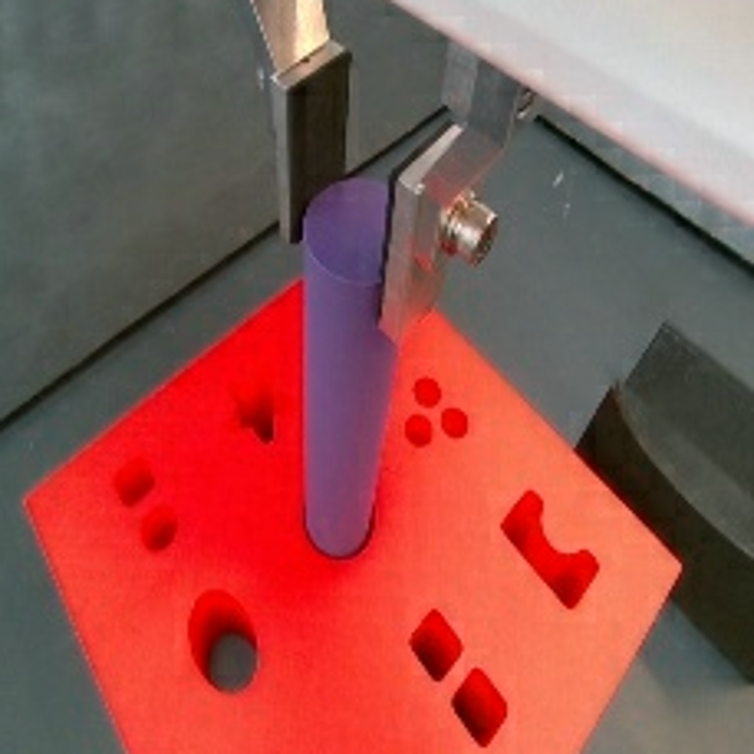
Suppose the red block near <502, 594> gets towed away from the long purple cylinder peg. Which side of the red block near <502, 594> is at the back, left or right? left
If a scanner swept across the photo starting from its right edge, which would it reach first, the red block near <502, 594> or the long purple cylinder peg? the red block
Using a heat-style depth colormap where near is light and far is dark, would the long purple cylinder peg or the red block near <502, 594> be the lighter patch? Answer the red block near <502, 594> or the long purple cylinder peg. the long purple cylinder peg
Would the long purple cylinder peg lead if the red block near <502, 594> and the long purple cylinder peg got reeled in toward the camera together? yes
